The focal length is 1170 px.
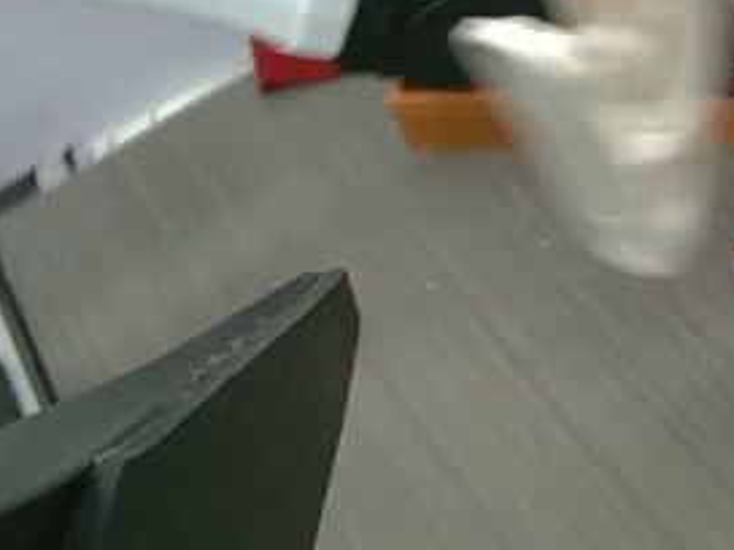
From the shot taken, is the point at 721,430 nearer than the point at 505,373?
Yes

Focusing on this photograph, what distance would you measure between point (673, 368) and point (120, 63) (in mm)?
531

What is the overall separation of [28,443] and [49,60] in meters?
0.882

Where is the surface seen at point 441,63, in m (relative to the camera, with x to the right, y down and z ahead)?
(0.028, -0.079, 0.436)

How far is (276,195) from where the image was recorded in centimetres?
82.1

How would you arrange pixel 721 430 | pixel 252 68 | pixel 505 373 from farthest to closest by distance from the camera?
pixel 252 68, pixel 505 373, pixel 721 430

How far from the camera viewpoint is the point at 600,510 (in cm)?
60.1

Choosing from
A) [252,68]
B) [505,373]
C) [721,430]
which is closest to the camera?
[721,430]

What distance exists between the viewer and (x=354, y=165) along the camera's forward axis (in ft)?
2.665

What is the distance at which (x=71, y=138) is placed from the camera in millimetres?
987

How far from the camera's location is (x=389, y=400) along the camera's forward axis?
2.258 feet

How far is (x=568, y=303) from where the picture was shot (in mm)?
684

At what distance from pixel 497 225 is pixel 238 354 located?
62.5 cm

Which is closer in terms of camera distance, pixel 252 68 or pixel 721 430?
pixel 721 430

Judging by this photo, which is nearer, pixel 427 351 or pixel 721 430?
pixel 721 430

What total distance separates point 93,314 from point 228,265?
0.295 feet

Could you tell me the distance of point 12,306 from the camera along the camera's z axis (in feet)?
2.770

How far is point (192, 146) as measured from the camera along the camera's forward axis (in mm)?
878

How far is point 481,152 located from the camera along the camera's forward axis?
779 millimetres

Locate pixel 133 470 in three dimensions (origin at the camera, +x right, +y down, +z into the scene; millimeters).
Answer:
(-16, 14, 96)

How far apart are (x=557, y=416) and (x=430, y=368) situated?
0.085 meters

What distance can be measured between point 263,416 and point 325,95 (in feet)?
2.471

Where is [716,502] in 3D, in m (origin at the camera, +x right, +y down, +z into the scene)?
(0.176, 0.116, 0.580)
